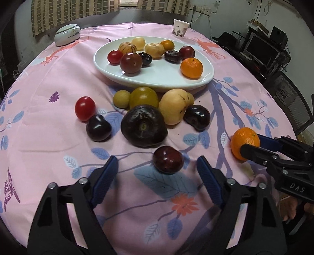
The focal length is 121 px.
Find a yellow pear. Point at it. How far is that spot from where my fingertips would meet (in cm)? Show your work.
Where the fingertips would meet: at (156, 155), depth ≈ 13.1 cm
Yellow pear: at (173, 105), depth ≈ 13.0 cm
Forward = object depth − fingertip depth = 13.0 − 13.1 = -0.1 cm
Right of the fingertips ≈ 1.9 cm
Down from the fingertips ≈ -5.5 cm
Total distance = √(forward² + right² + down²) = √((-0.1)² + 1.9² + (-5.5)²) = 5.8 cm
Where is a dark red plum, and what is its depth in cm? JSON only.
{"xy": [168, 160], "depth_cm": 10.8}
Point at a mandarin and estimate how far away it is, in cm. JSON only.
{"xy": [191, 67], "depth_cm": 20.2}
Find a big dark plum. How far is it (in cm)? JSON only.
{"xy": [144, 125], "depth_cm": 11.9}
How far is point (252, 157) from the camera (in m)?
0.107
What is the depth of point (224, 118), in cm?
18.3
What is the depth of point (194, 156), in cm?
13.7
